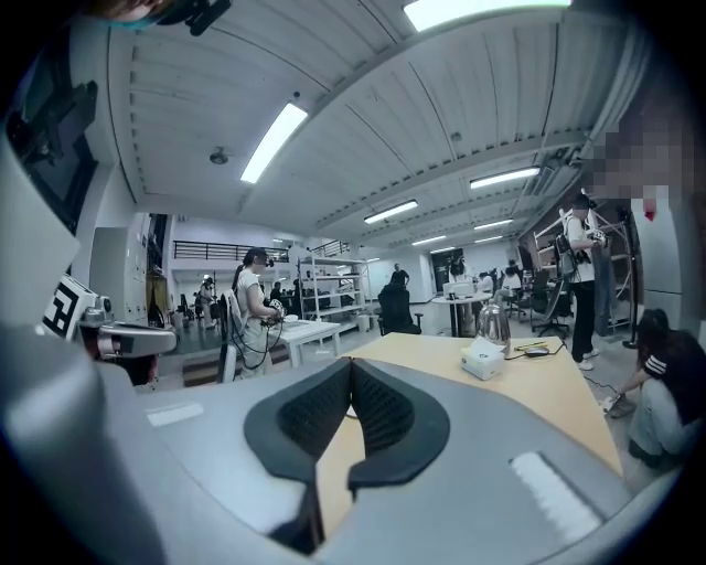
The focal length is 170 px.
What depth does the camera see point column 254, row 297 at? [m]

1.23 m

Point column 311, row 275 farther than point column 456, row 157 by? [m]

1.66 m

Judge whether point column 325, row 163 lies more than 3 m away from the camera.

no

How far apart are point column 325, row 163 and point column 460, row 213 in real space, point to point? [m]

3.51 m

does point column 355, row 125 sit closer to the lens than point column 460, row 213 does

yes

